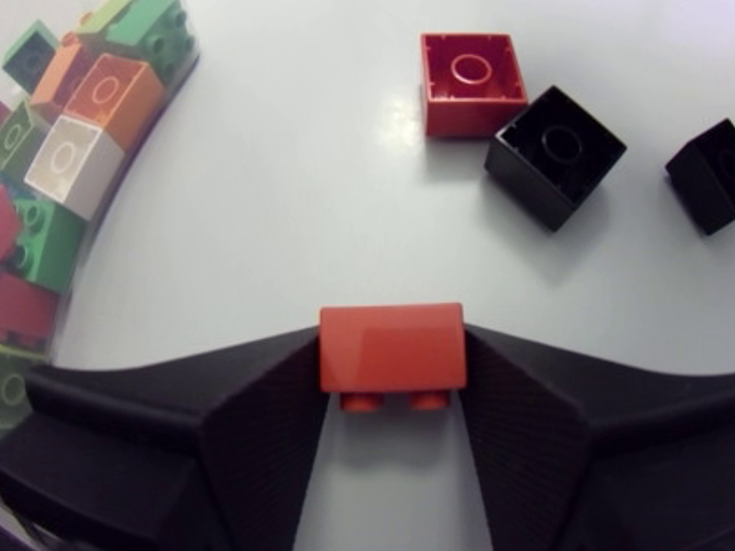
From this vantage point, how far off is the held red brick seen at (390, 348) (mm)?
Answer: about 85 mm
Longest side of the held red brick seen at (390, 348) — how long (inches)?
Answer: about 1.3 in
